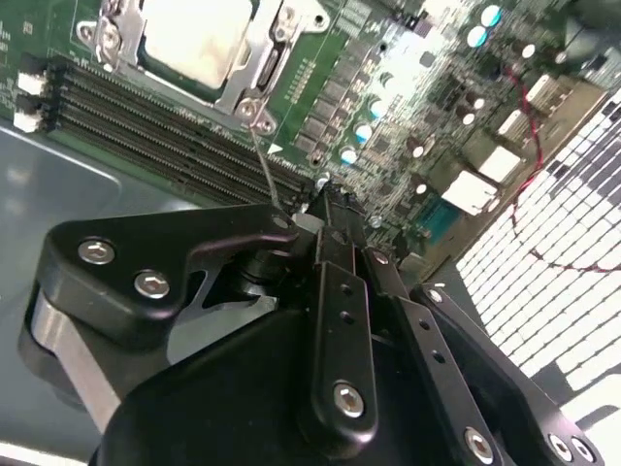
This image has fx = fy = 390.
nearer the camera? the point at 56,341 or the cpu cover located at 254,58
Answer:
The point at 56,341
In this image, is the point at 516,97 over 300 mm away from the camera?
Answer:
No
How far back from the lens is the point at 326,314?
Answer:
80 mm
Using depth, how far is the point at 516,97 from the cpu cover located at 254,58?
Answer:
125 mm
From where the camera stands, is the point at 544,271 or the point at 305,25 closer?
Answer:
The point at 544,271
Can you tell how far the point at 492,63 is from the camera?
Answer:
180 mm
